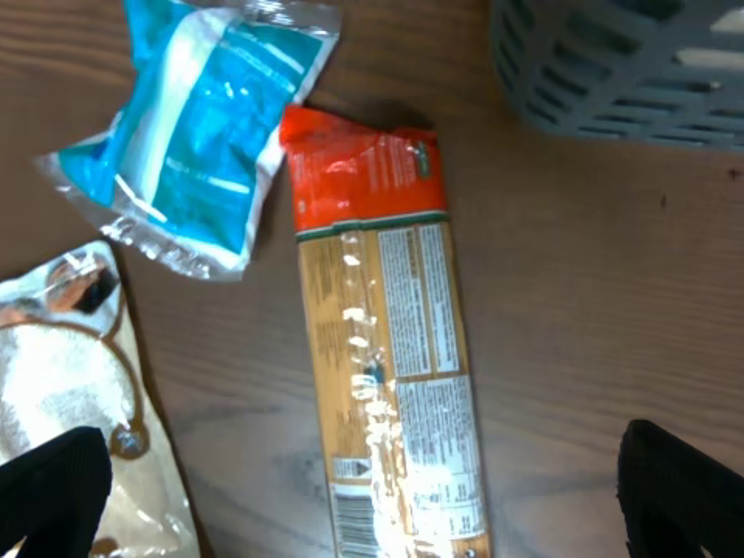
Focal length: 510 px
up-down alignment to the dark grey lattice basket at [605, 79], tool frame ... Up 5.9 centimeters
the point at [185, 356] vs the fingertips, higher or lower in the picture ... Higher
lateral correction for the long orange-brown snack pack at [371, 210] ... Right 1.5 centimeters
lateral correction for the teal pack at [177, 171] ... Left 8.2 centimeters
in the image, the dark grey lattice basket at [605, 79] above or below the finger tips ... Above
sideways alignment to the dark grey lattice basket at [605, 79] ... Right 8.6 centimeters
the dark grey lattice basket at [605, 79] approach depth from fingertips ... 10.4 centimeters
